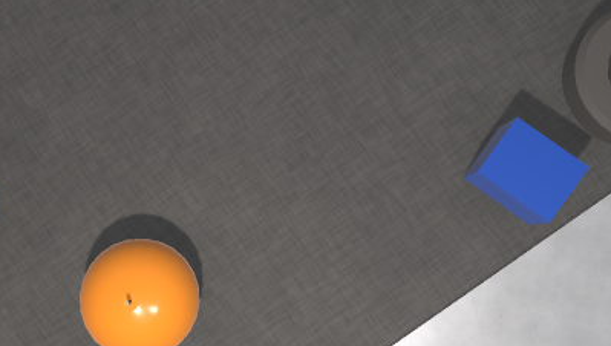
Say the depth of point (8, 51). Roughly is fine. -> Around 59 centimeters.
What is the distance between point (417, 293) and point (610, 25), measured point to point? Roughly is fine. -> Around 20 centimeters.
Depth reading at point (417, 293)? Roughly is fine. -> Around 58 centimeters.
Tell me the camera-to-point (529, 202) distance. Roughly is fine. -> Around 54 centimeters.
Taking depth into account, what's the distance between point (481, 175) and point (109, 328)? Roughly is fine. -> Around 23 centimeters.
